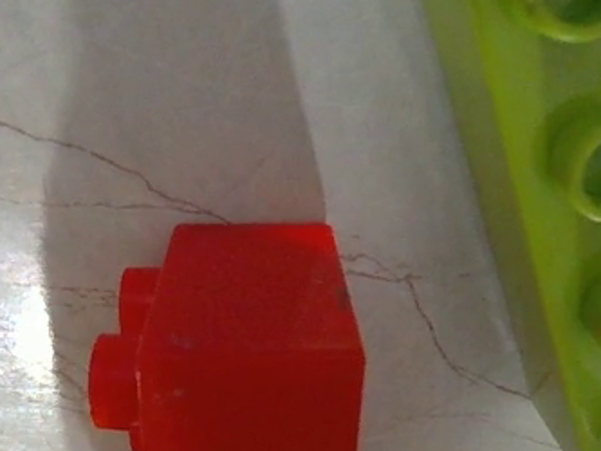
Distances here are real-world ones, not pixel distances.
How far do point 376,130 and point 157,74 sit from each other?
26mm

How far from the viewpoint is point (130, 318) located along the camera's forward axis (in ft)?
0.25

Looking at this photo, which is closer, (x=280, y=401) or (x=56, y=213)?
(x=280, y=401)

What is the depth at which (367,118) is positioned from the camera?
0.274 ft

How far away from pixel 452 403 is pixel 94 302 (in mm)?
50

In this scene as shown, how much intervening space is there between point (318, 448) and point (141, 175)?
40mm

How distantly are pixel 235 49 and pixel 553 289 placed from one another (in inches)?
1.63

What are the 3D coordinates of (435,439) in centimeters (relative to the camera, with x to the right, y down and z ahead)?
(1.9, 3.0, 10.1)

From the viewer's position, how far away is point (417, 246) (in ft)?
0.29

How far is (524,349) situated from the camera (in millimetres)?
92

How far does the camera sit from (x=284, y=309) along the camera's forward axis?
0.07 metres

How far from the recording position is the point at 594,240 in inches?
2.72

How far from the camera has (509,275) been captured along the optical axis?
0.09m

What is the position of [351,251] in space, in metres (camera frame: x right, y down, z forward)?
(0.006, 0.003, 0.089)

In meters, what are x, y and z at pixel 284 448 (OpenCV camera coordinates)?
(-0.001, 0.020, 0.061)

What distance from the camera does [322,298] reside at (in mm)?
68

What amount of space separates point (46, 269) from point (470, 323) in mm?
55

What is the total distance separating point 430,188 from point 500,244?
10 millimetres

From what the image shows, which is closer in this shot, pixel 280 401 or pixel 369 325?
pixel 280 401

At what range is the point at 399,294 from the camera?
92 mm
